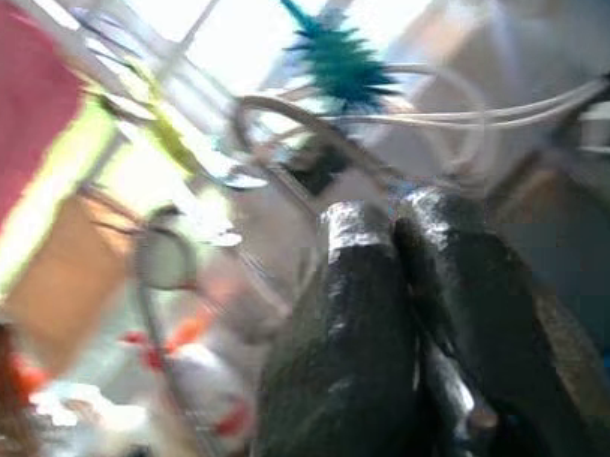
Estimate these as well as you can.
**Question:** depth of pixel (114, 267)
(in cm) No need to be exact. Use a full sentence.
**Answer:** The z-distance from the camera to pixel (114, 267) is 70 centimeters.

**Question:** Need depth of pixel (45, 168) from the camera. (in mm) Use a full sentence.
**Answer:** Pixel (45, 168) appears at a camera distance of 700 millimeters.

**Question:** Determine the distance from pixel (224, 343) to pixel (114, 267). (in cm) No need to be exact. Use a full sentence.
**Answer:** The estimated distance from pixel (114, 267) to pixel (224, 343) is 16 centimeters.

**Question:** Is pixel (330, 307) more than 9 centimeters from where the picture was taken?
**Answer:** No.

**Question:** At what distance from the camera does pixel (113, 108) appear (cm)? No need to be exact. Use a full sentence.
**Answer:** Pixel (113, 108) lies at roughly 63 centimeters from the camera.

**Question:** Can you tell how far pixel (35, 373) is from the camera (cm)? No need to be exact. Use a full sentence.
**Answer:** Pixel (35, 373) lies at roughly 78 centimeters from the camera.

